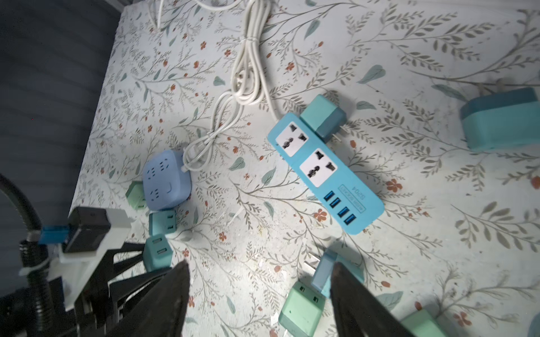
If you spun the picture half a turn, which of the blue power strip at [347, 198] or the teal plug at [302, 308] would sit lower in the frame? the blue power strip
If a level laser beam moves upward across the image from its bottom, which of the teal plug at [302, 308] or the blue power strip at [347, 198] does it cross first? the teal plug
